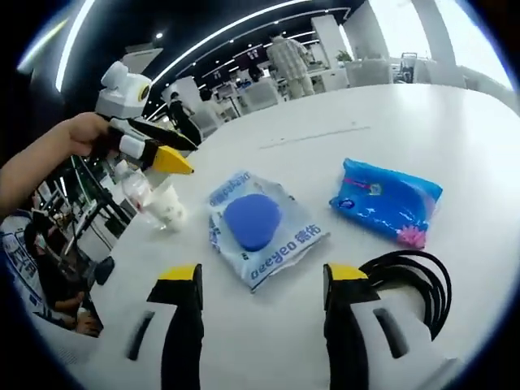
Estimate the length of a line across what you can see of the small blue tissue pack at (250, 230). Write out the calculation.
True size ≈ 12.1 cm
Endpoints: (222, 255), (290, 196)
Apparent size = √((290 − 222)² + (255 − 196)²) = 90 px
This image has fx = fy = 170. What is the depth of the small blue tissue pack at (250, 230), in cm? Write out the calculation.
Distance = focal length × true size ÷ apparent size = 170 × 12.1 ÷ 90 = 22.9 cm
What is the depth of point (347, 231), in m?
0.173
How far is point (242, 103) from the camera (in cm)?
345.8
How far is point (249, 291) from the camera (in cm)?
16.4
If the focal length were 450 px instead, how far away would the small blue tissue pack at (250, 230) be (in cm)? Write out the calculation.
Distance = focal length × true size ÷ apparent size = 450 × 12.1 ÷ 90 = 60.5 cm
